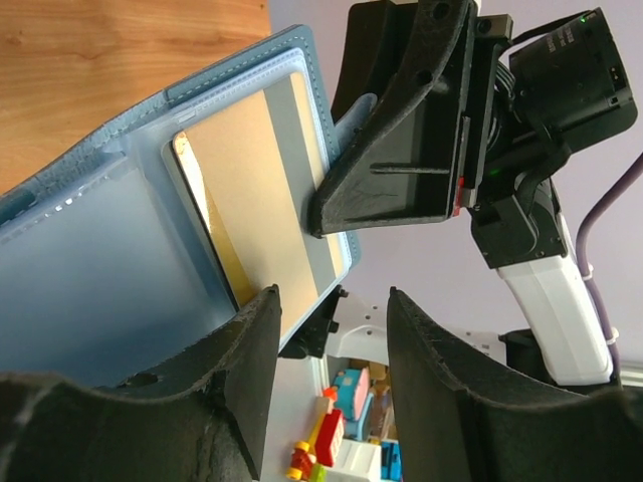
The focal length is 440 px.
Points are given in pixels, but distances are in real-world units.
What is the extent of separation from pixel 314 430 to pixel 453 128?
84.7 centimetres

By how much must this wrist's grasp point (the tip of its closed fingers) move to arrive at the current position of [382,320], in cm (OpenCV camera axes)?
(6.4, 7.0, 33.2)

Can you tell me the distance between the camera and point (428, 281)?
77.9cm

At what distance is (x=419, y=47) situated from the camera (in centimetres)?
18.6

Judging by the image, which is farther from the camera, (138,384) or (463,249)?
(463,249)

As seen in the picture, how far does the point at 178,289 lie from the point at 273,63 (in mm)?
72

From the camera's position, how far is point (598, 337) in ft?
1.222

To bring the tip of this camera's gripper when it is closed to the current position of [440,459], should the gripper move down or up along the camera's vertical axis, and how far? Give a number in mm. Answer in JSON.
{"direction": "down", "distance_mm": 18}

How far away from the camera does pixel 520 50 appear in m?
0.254

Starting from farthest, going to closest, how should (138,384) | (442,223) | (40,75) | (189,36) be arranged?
(442,223) → (189,36) → (40,75) → (138,384)

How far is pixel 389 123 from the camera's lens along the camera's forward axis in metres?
0.174

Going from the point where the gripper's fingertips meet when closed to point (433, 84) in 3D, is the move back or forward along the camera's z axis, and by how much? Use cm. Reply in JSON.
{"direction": "forward", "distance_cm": 3.1}

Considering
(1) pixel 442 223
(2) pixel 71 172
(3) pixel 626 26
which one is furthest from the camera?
(1) pixel 442 223

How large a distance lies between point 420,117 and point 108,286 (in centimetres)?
14.9

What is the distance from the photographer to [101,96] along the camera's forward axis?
0.359 meters

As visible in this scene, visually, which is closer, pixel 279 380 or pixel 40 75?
pixel 40 75

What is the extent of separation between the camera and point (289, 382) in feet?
2.532

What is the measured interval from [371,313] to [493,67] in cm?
32.9

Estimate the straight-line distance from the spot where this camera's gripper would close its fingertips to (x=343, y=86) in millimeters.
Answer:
104

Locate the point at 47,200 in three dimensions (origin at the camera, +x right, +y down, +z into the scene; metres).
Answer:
(-0.058, -0.009, 0.094)

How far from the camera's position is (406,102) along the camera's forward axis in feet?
0.584

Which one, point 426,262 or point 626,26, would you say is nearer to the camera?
point 626,26

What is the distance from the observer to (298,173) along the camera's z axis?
0.495 ft

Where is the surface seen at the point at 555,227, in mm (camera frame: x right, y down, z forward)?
(167, -10, 304)

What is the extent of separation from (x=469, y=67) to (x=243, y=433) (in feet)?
0.597

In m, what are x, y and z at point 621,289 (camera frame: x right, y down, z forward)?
(0.489, 0.080, 0.684)

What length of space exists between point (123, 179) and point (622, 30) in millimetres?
665
